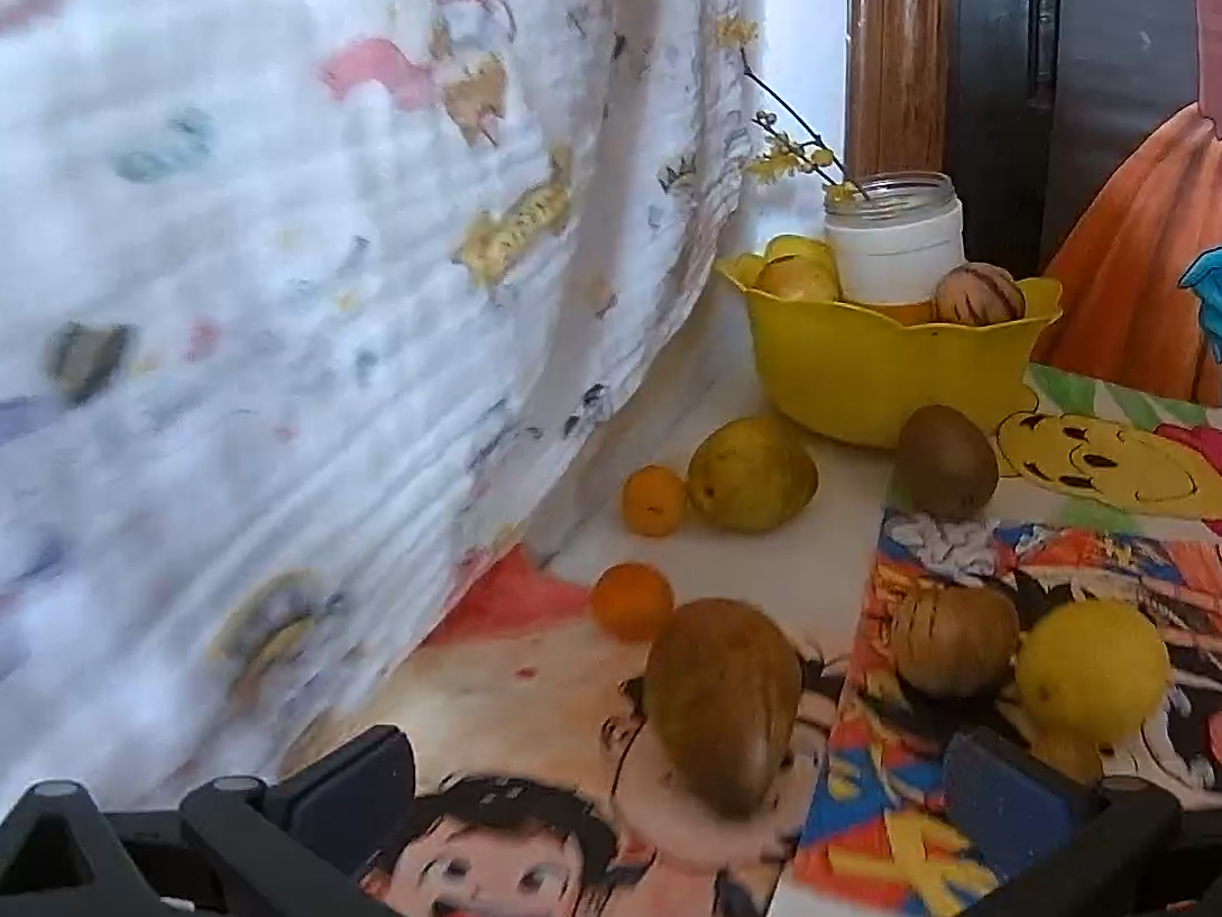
Starting from the white jar at (899, 231), which way in the image do you go to reach the lemon at (1093, 667): up or down?
down
I need to know whether the kiwi at (943, 455) is too wide for fingers that open to 10 cm. Is it? Write 1 for yes and 0 for no.
0
Looking from the lemon at (1093, 667) in the image, is the cloth at (264, 145) up or down?
up
